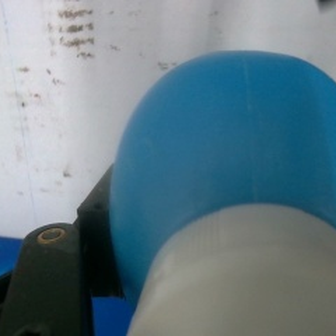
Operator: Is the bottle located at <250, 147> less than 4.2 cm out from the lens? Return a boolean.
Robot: false
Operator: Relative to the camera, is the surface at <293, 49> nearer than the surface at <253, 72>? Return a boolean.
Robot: false
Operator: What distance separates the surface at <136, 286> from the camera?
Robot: Roughly 8.6 cm from the viewpoint.
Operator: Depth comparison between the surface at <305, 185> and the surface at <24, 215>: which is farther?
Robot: I'd go with the surface at <24, 215>.
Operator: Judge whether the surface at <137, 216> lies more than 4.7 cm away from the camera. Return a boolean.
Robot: true
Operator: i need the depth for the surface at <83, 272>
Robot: Approximately 7.4 cm.
